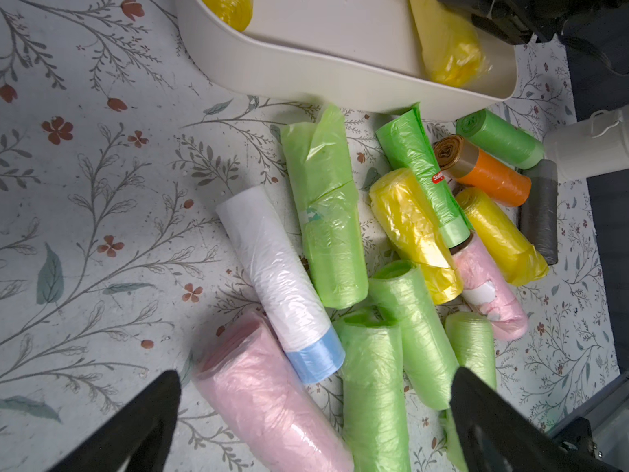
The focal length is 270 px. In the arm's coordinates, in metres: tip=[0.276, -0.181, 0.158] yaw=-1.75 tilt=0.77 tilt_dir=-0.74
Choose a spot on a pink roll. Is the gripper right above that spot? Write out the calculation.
Pink roll: pixel (247, 381)
Where the gripper would land: (240, 328)
Offset right in the picture ~ 0.002 m
Offset up in the picture ~ -0.030 m
Picture right, in the arm's axes = (cos(yaw), sin(yaw)) = (cos(-1.75), sin(-1.75)) = (-0.178, -0.984)
Picture up, in the arm's axes = (-sin(yaw), cos(yaw)) = (0.984, -0.178)
Move = offset right * picture right + offset up * picture up = 0.002 * (-0.178, -0.984) + (-0.030) * (0.984, -0.178) = (-0.030, 0.003) m
New position = tip + move = (0.276, -0.181) + (-0.030, 0.003) = (0.246, -0.178) m
Distance to move = sqrt((-0.030)**2 + 0.003**2) = 0.030 m
Lined up (within 0.02 m)? 0.030 >= 0.02, so no
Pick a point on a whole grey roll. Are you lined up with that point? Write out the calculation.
Whole grey roll: pixel (538, 214)
Where the gripper would land: (240, 328)
Offset right in the picture ~ 0.418 m
Offset up in the picture ~ 0.115 m
Picture right, in the arm's axes = (cos(yaw), sin(yaw)) = (cos(-1.75), sin(-1.75)) = (-0.178, -0.984)
Picture up, in the arm's axes = (-sin(yaw), cos(yaw)) = (0.984, -0.178)
Move = offset right * picture right + offset up * picture up = 0.418 * (-0.178, -0.984) + 0.115 * (0.984, -0.178) = (0.039, -0.432) m
New position = tip + move = (0.276, -0.181) + (0.039, -0.432) = (0.315, -0.613) m
Distance to move = sqrt(0.039**2 + (-0.432)**2) = 0.434 m
Lined up (within 0.02 m)? 0.434 >= 0.02, so no
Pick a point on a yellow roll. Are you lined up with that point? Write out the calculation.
Yellow roll: pixel (402, 208)
Where the gripper would land: (240, 328)
Offset right in the picture ~ 0.145 m
Offset up in the picture ~ 0.093 m
Picture right, in the arm's axes = (cos(yaw), sin(yaw)) = (cos(-1.75), sin(-1.75)) = (-0.178, -0.984)
Picture up, in the arm's axes = (-sin(yaw), cos(yaw)) = (0.984, -0.178)
Move = offset right * picture right + offset up * picture up = 0.145 * (-0.178, -0.984) + 0.093 * (0.984, -0.178) = (0.066, -0.159) m
New position = tip + move = (0.276, -0.181) + (0.066, -0.159) = (0.342, -0.340) m
Distance to move = sqrt(0.066**2 + (-0.159)**2) = 0.172 m
Lined up (within 0.02 m)? 0.172 >= 0.02, so no
